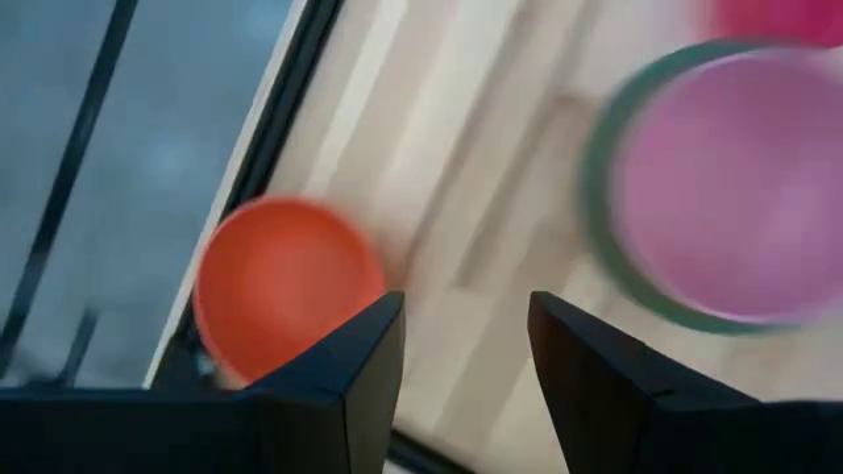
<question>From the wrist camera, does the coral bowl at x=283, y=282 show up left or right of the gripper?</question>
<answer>Left</answer>
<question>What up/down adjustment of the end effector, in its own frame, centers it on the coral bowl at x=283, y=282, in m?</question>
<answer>Down: 0.105m</answer>
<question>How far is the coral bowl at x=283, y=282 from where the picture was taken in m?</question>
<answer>0.372m</answer>
